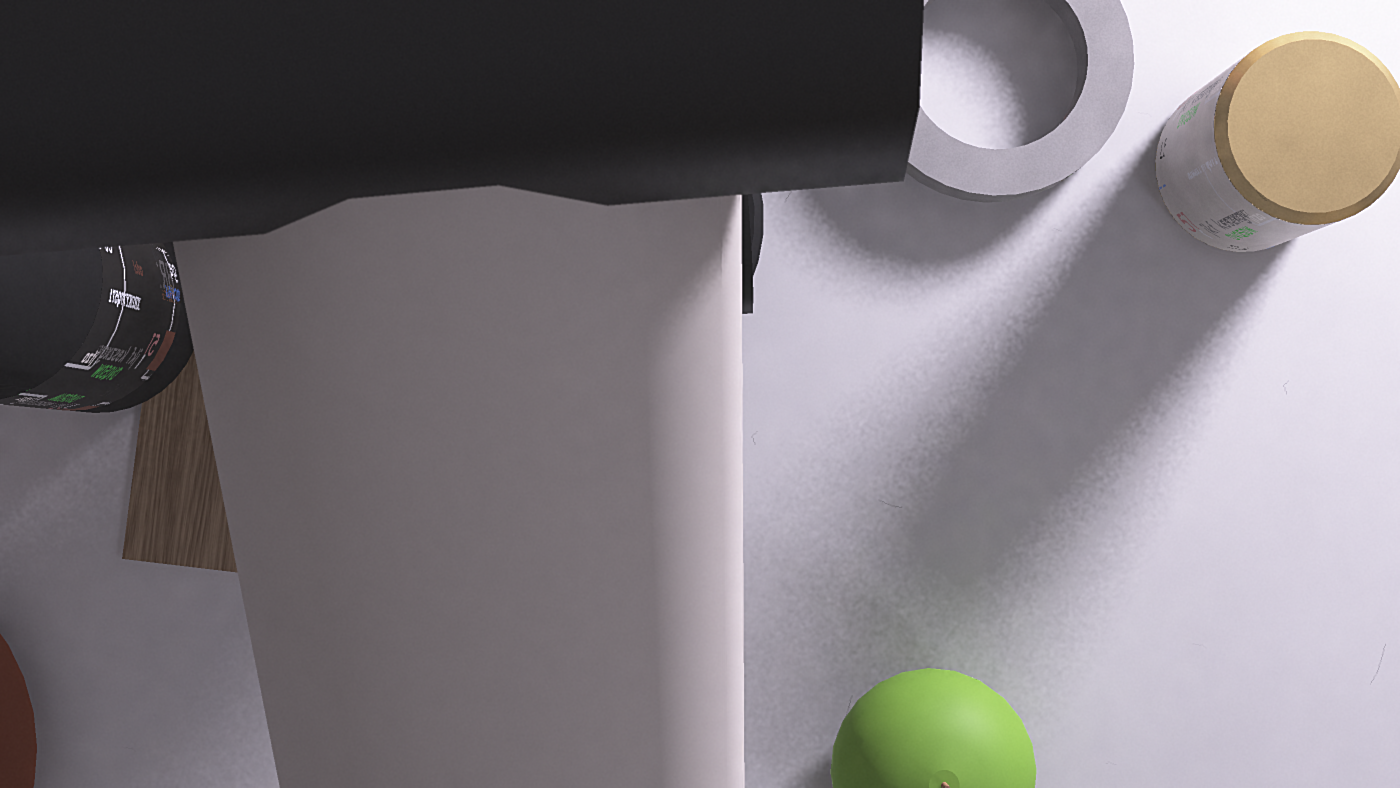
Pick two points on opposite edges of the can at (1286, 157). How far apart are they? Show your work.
Physical size ~ 7.1 cm
Opposite edges: (1246, 55), (1315, 229)
Apparent size = sqrt((1315 - 1246)**2 + (229 - 55)**2) = 187 px
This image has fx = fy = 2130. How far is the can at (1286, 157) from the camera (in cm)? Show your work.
Depth = focal length * physical size / apparent size = 2130 * 7.1 / 187 = 80.9 cm
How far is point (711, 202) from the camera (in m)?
0.271
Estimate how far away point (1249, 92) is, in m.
0.804
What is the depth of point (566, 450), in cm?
27.3
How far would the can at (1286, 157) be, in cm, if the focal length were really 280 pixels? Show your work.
Depth = focal length * physical size / apparent size = 280 * 7.1 / 187 = 10.6 cm
